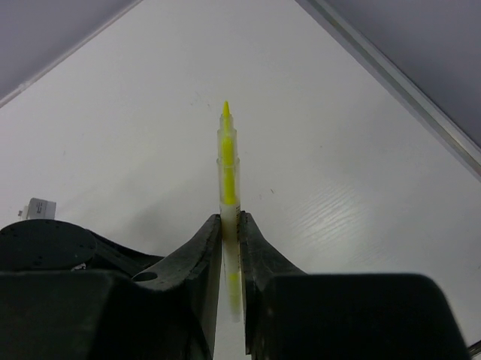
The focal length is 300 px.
(1) How far does the camera sit from the yellow pen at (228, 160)? Roughly is fine. Don't use digits.
Solution: Five inches.
